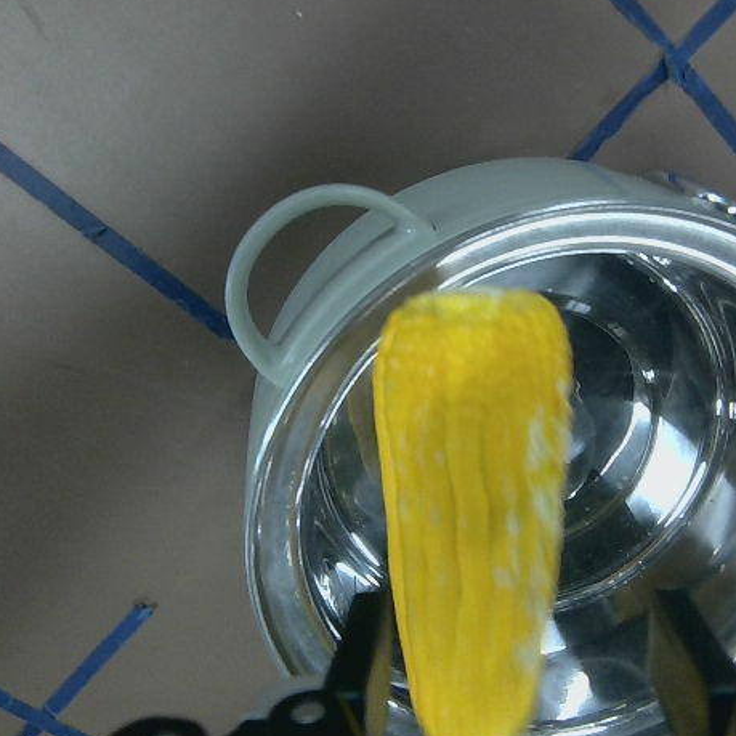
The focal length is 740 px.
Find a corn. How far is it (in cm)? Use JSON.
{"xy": [475, 364], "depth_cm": 21.0}
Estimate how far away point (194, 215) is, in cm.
33.6
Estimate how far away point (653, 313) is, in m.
0.34
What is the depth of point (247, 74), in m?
0.32
